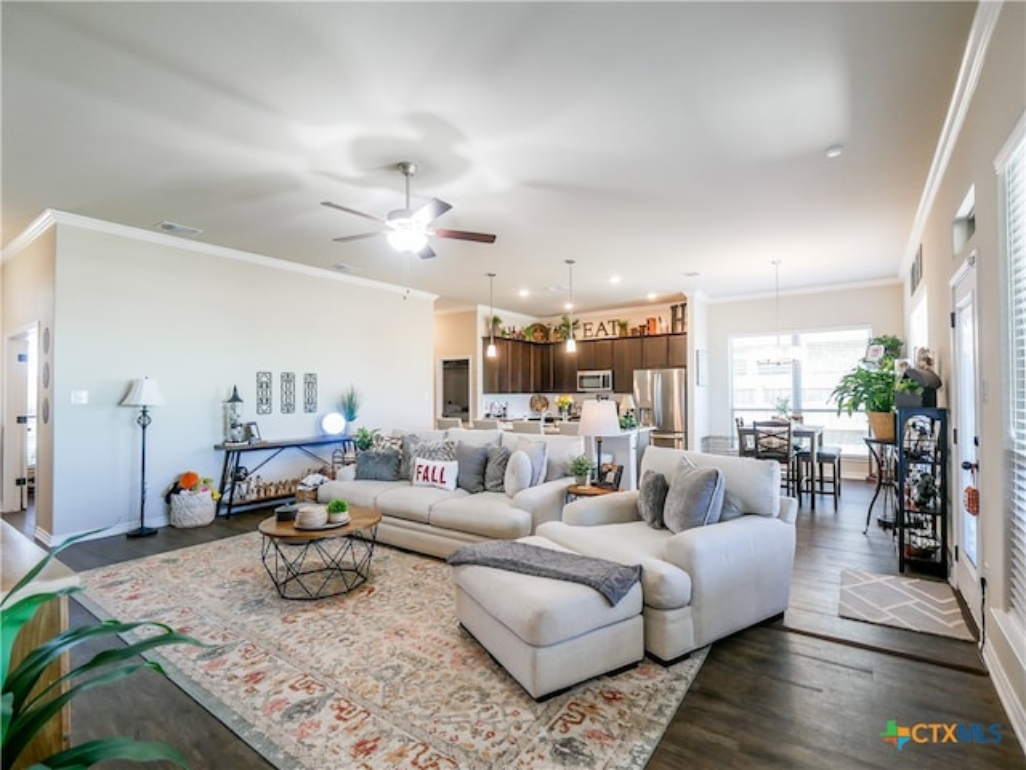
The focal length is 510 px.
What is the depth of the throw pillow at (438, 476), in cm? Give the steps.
Endpoints: (412, 474), (458, 474)
Physical size: about 40.0 cm
Size in the image = 458 - 412 = 46 px
Depth = focal length * physical size / size in the image = 510 * 40.0 / 46 = 443.5 cm
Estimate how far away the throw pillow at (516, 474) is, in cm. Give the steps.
Endpoints: (513, 451), (513, 496)
Physical size: about 36.6 cm
Size in the image = 496 - 451 = 45 px
Depth = focal length * physical size / size in the image = 510 * 36.6 / 45 = 414.8 cm
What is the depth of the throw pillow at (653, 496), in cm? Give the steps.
Endpoints: (656, 472), (650, 527)
Physical size: about 34.8 cm
Size in the image = sqrt((656 - 650)^2 + (527 - 472)^2) = 55 px
Depth = focal length * physical size / size in the image = 510 * 34.8 / 55 = 322.7 cm
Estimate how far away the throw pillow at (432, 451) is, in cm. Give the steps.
Endpoints: (413, 450), (456, 450)
Physical size: about 39.1 cm
Size in the image = 456 - 413 = 43 px
Depth = focal length * physical size / size in the image = 510 * 39.1 / 43 = 463.7 cm
